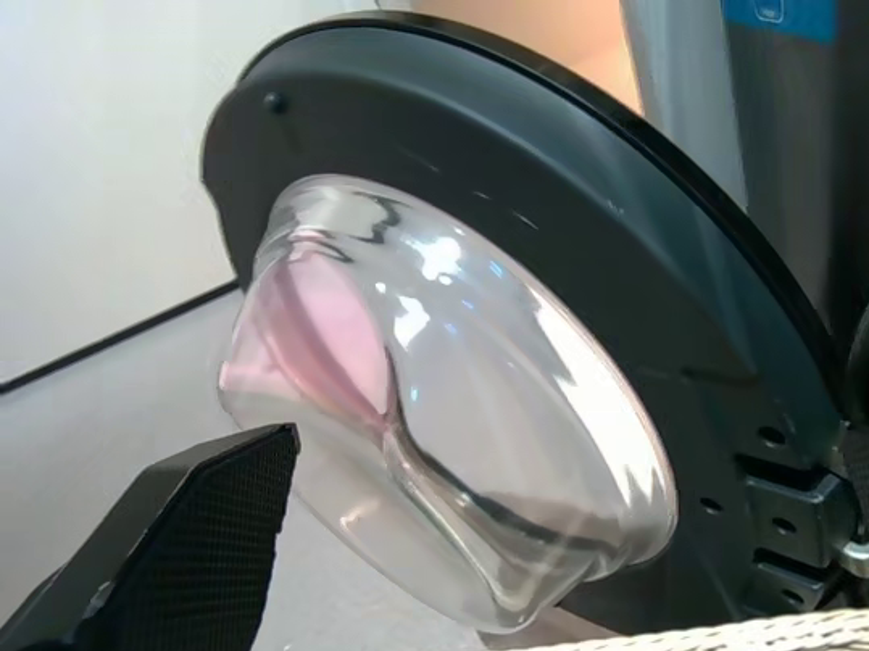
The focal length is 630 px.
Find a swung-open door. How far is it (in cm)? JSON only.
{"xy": [486, 371], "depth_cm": 28.2}
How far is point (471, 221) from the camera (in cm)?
25.7
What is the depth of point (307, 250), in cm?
31.6
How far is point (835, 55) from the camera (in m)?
0.175
